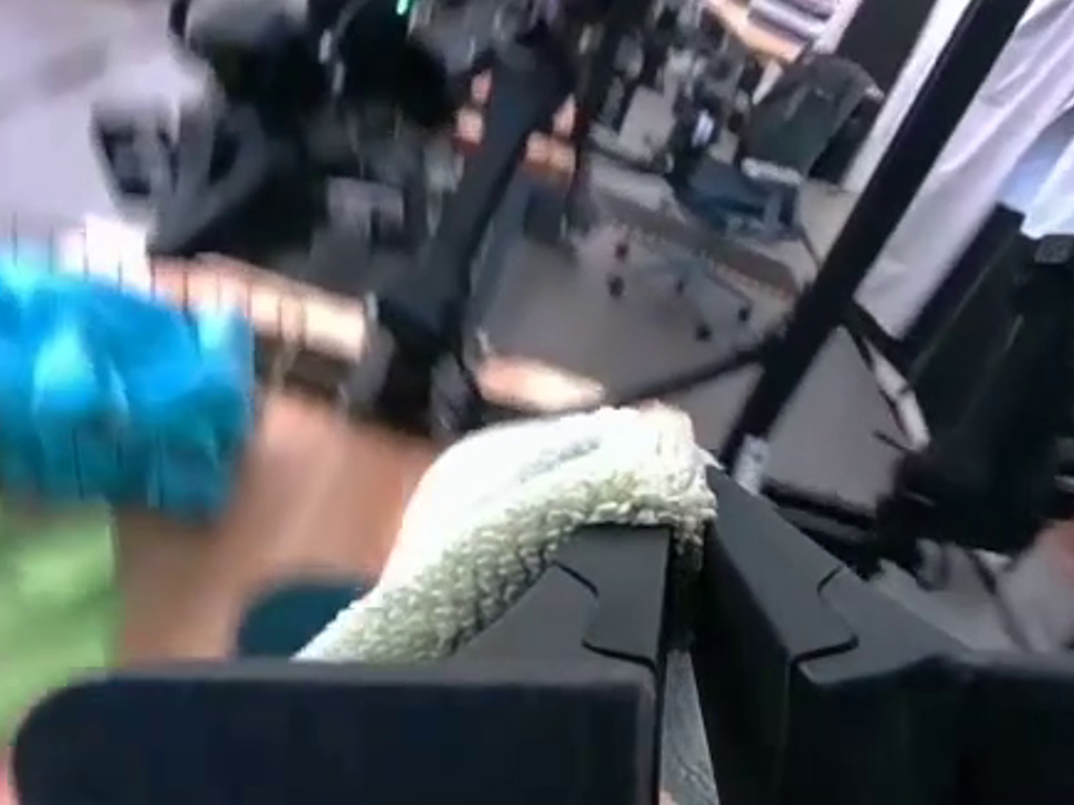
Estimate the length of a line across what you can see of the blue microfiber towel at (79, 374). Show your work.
True span ≈ 16.6 cm
Edges: (45, 495), (106, 284)
Span in pixels = √((106 − 45)² + (495 − 284)²) = 220 px
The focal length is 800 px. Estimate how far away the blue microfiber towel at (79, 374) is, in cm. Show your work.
Distance = focal length × true span ÷ span in pixels = 800 × 16.6 ÷ 220 = 60.4 cm
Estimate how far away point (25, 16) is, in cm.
340.5
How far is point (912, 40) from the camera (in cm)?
421.5
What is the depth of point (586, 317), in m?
3.133
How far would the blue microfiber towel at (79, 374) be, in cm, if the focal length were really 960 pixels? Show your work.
Distance = focal length × true span ÷ span in pixels = 960 × 16.6 ÷ 220 = 72.4 cm
